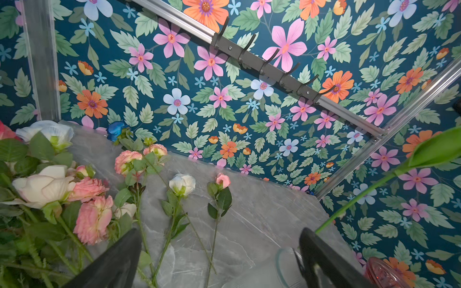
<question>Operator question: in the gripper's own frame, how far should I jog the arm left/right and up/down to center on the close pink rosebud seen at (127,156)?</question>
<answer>Move the gripper 10.2 in to the left and 5.3 in down.</answer>
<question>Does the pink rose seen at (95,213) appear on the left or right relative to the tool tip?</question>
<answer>I'd say left.</answer>
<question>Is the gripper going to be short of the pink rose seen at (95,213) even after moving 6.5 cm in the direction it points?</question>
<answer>Yes.</answer>
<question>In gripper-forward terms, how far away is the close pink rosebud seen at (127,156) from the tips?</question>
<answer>12.4 in more.</answer>
